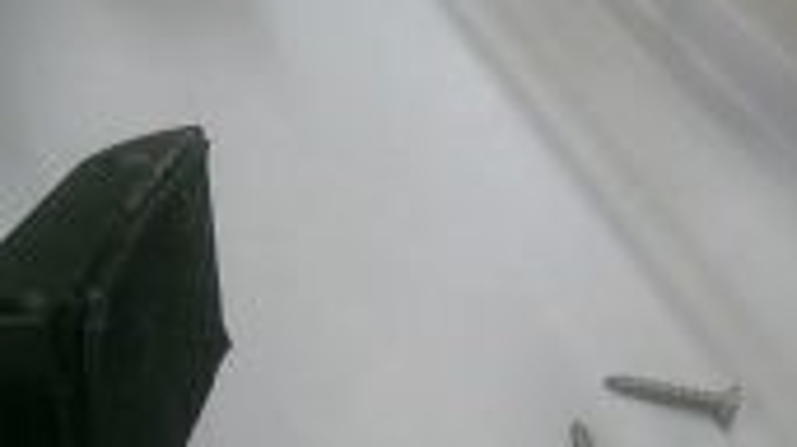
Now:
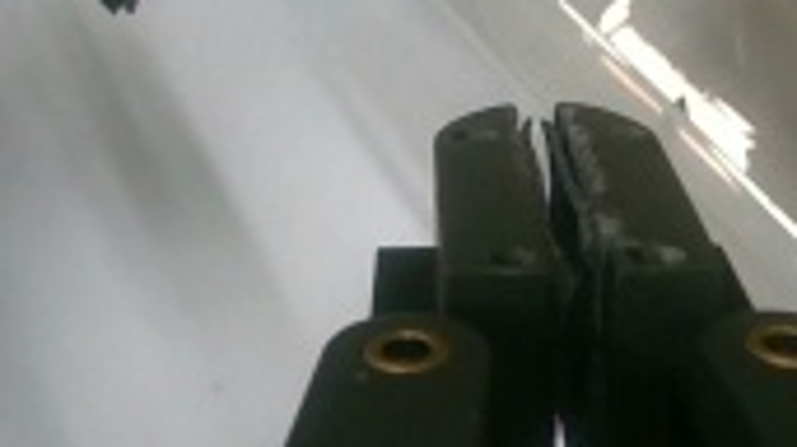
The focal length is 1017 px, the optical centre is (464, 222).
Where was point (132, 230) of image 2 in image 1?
out of view
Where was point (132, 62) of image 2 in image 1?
out of view
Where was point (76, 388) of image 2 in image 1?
[42, 100]
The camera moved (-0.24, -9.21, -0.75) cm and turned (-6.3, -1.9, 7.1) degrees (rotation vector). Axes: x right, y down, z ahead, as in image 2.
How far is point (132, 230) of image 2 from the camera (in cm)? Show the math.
In image 1: out of view, so can't triangulate
Estimated depth ≈ 28.7 cm
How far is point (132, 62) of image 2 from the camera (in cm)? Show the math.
In image 1: out of view, so can't triangulate
Estimated depth ≈ 31.5 cm
